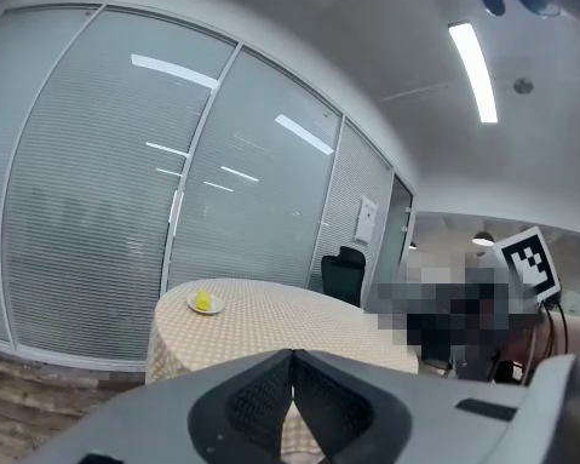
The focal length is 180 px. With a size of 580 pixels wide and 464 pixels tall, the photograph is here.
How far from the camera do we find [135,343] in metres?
0.772

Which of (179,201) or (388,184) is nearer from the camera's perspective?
(179,201)

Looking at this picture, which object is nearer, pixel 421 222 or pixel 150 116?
pixel 150 116

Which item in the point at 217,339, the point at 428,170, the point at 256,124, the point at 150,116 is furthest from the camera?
the point at 428,170

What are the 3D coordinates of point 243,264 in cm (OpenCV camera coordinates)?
(-30.8, 21.5, 118.6)

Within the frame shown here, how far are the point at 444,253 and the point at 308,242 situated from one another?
2971 mm

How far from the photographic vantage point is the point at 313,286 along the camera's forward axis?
1.540 m

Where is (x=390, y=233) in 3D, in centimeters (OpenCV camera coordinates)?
(144.9, -1.5, 248.5)

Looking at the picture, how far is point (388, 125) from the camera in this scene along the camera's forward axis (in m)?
2.122

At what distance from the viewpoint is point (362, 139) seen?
5.977 ft

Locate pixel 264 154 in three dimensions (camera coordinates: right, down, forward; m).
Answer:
(-0.169, -0.532, 1.224)

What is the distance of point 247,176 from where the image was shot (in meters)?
1.169

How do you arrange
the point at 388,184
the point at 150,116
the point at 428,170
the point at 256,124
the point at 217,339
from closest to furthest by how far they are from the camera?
the point at 217,339 → the point at 150,116 → the point at 256,124 → the point at 388,184 → the point at 428,170

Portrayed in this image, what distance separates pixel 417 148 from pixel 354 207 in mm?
2093

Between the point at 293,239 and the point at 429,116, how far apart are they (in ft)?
9.710

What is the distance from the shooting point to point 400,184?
2.529 meters

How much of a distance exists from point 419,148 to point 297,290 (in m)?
3.281

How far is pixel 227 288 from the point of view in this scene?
0.796 metres

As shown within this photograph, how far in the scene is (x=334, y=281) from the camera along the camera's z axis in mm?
1416

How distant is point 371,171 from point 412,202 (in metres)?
1.368

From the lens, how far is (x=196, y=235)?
1006 millimetres

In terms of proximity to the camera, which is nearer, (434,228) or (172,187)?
(172,187)

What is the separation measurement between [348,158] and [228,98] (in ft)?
3.768
